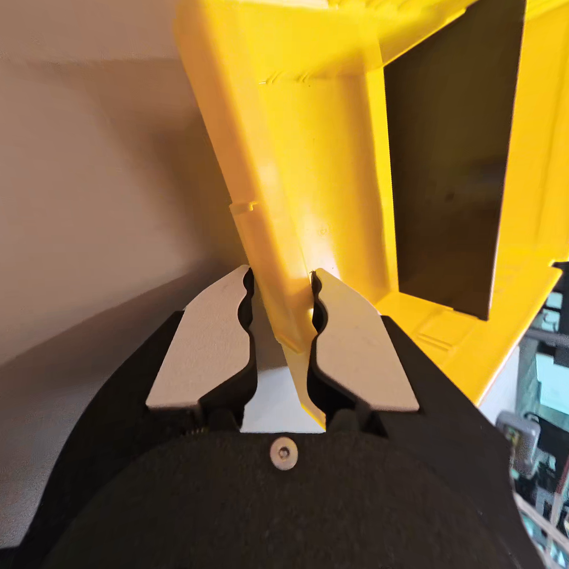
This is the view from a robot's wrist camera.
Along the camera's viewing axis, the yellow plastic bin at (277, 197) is one hundred millimetres out.
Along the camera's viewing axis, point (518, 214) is two hundred sixty millimetres out.
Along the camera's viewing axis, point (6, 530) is one hundred eleven millimetres out.
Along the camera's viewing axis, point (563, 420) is four thousand five hundred thirty-three millimetres out.
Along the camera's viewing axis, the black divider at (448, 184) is one hundred seventy-three millimetres out.
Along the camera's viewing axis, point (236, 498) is forty-three millimetres out.
